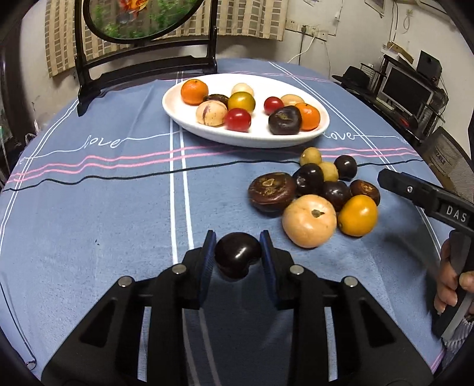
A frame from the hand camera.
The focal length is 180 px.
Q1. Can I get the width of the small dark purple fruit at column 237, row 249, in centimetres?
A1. Just about 2.4 cm.

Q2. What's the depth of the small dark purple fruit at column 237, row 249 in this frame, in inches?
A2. 4.1 in, roughly.

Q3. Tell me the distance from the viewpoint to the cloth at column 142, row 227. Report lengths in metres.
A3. Its depth is about 0.136 m.

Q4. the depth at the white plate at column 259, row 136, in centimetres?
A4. Maybe 17.1 cm.

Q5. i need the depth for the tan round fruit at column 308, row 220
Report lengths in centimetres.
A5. It's 12.5 cm away.

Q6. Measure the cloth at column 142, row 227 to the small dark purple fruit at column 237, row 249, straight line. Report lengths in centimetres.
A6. It's about 8.6 cm.

